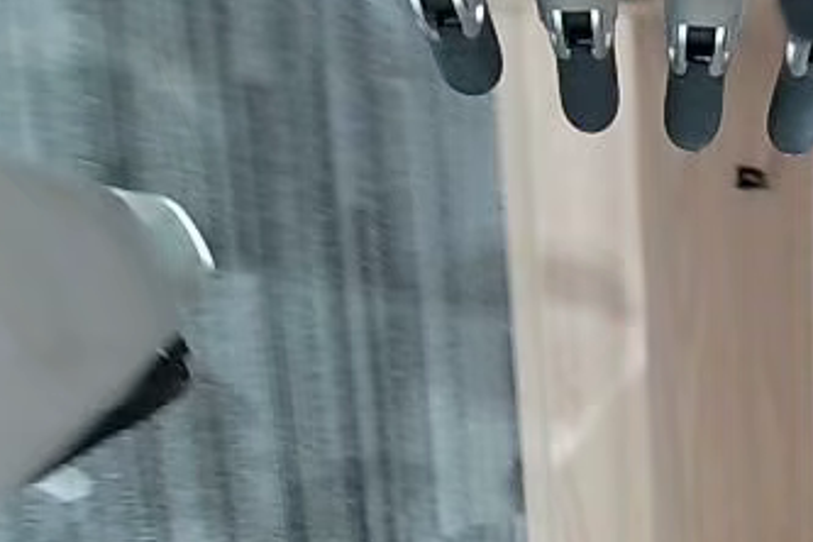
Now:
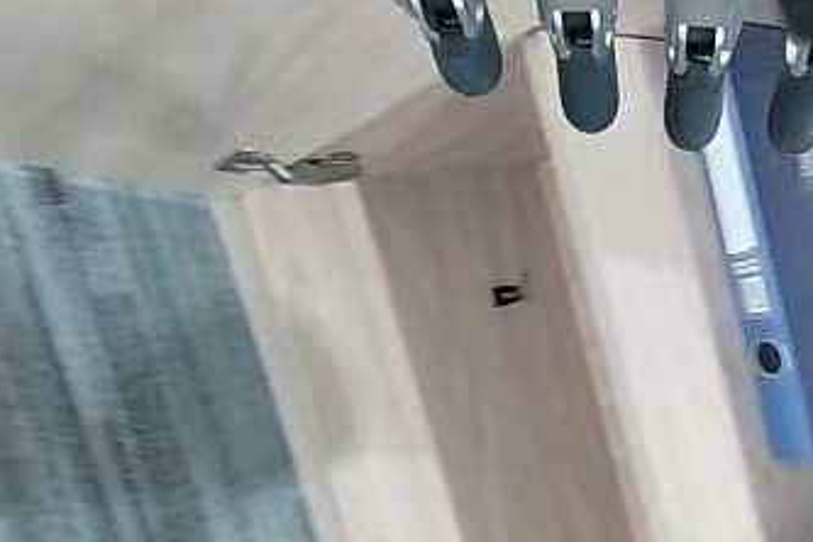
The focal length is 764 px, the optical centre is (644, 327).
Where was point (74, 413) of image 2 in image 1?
[330, 192]
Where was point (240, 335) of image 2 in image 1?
[487, 157]
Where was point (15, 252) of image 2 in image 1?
[309, 22]
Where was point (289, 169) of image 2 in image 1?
out of view
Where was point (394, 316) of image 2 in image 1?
[635, 172]
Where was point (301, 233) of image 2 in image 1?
hidden
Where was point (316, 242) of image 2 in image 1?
hidden
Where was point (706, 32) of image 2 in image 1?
on the gripper
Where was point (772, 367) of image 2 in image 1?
out of view
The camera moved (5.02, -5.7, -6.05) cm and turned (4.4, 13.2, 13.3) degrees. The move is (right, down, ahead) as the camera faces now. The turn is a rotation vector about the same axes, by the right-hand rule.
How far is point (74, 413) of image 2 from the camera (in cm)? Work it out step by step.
Same point in image 1: (330, 192)
Lens distortion: small
Without the rotation = (330, 192) rotated by (-4.4, -13.2, -13.3) degrees = (83, 345)
Disparity in y = 345 - 413 = -68 px
Pixels from centre = 345 - 327 = 18 px
Depth = (focal length * move down - pixels from centre * move ahead) / disparity = (764 * (-5.7) - 18 * (-6.05)) / (-68) = (-4354.8 - (-108.9)) / (-68) = -4245.9 / (-68) = 62.4 cm
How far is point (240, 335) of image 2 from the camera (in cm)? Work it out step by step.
Same point in image 1: (487, 157)
Lens distortion: small
Without the rotation = (487, 157) rotated by (-4.4, -13.2, -13.3) degrees = (264, 270)
Disparity in y = 270 - 335 = -65 px
Pixels from centre = 270 - 327 = -57 px
Depth = (focal length * move down - pixels from centre * move ahead) / disparity = (764 * (-5.7) - (-57) * (-6.05)) / (-65) = (-4354.8 - 344.85) / (-65) = -4699.65 / (-65) = 72.3 cm
